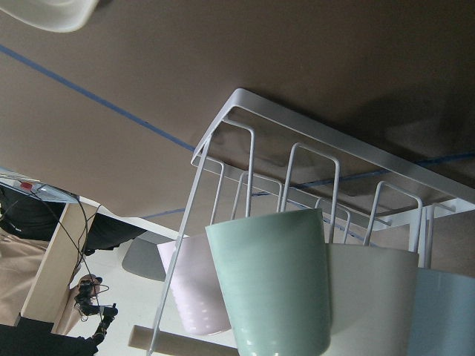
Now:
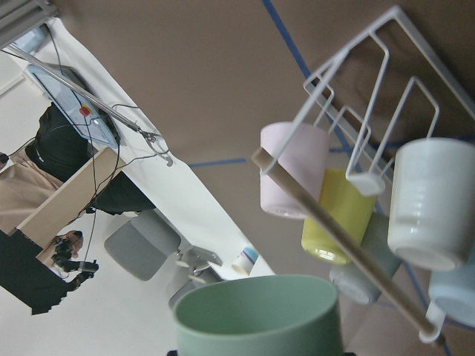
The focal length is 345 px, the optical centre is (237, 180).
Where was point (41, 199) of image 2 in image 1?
[36, 266]
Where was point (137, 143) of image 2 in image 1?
hidden
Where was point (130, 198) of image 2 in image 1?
[119, 231]
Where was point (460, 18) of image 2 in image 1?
[309, 83]
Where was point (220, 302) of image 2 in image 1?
out of view
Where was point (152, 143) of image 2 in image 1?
hidden
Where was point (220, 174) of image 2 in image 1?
[174, 220]
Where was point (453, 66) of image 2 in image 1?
[329, 123]
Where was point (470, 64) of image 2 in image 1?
[347, 119]
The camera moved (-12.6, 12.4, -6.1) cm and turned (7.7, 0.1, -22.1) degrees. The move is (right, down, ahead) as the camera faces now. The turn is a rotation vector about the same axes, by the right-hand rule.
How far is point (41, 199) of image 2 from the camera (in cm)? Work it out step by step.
Same point in image 1: (36, 266)
Lens distortion: small
With the camera's turn undone = (36, 266) rotated by (-7.7, -0.1, 22.1) degrees = (3, 230)
Shift in x = 3 - 41 = -38 px
Pixels from centre = 3 - 237 = -234 px
Depth = (focal length · move right - pixels from centre · move ahead) / shift = (345 · (-12.6) - (-234) · (-6.1)) / (-38) = (-4347 - 1427.4) / (-38) = -5774.4 / (-38) = 152.0 cm
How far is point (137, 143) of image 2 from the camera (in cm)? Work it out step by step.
Same point in image 1: hidden, so can't triangulate
Estimated depth ≈ 110.2 cm
